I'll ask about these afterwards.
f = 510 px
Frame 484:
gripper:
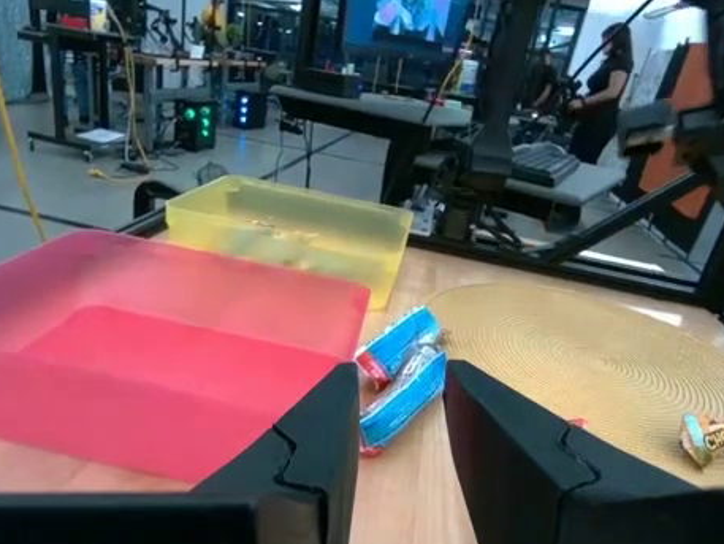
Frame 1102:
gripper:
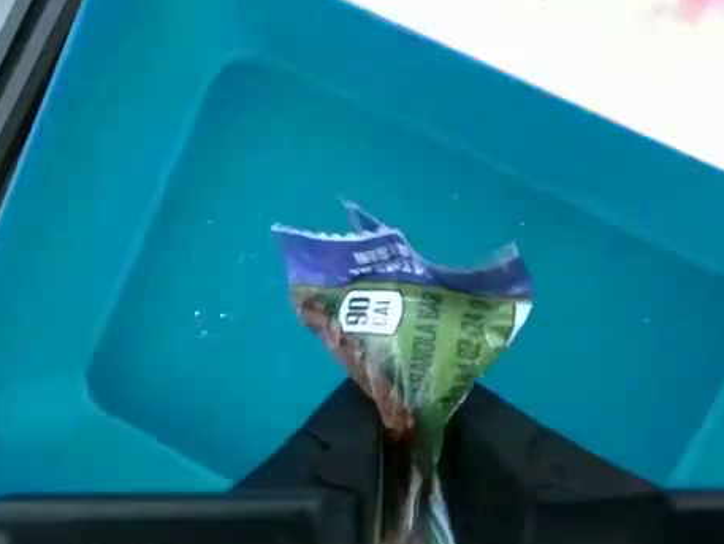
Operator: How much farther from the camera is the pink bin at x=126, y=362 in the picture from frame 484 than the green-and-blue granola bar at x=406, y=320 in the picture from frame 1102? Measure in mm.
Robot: 308mm.
